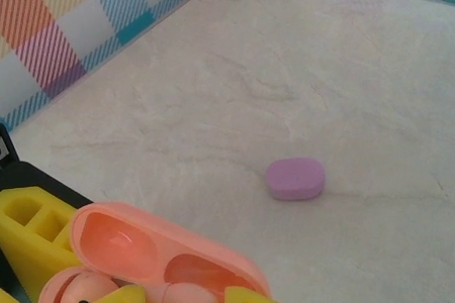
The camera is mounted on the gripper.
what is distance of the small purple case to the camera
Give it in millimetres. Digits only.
401
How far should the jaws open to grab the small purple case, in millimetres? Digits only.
57
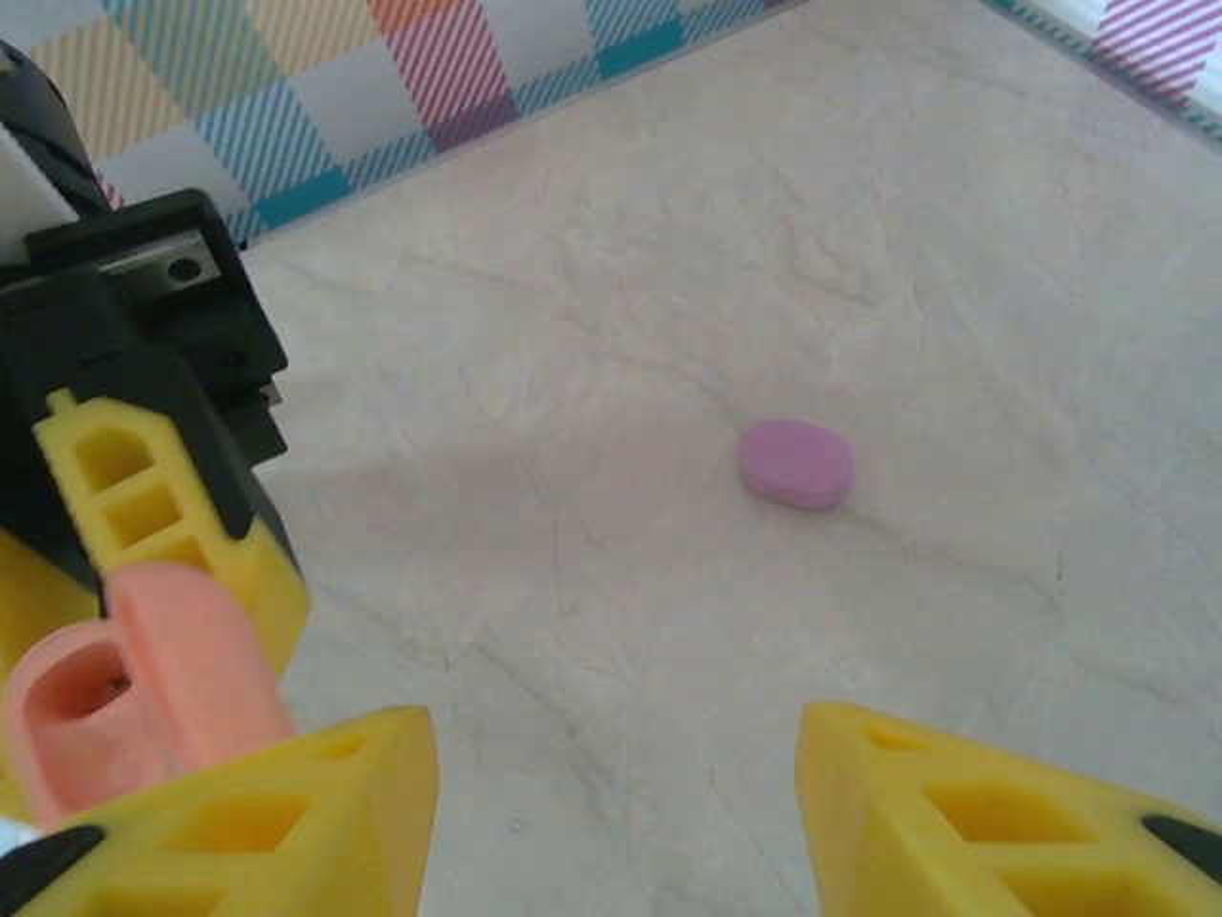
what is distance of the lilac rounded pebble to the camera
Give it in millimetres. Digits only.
389
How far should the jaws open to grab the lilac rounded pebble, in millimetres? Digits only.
59
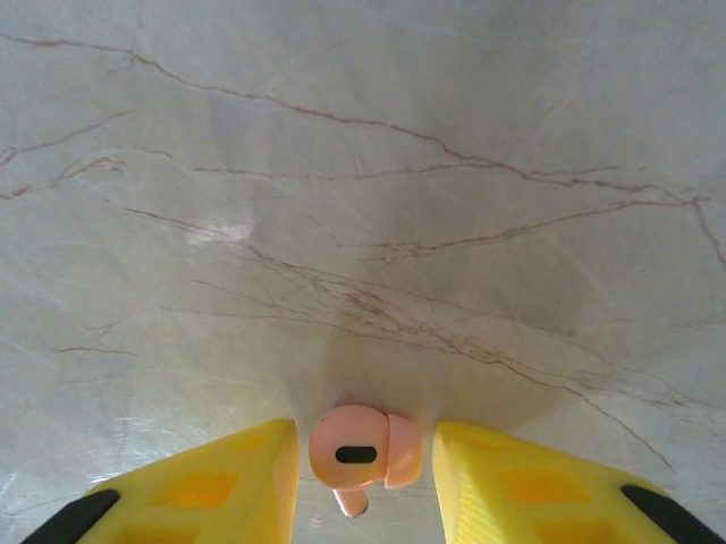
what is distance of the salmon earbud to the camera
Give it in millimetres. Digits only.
80
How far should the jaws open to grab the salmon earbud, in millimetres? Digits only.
20
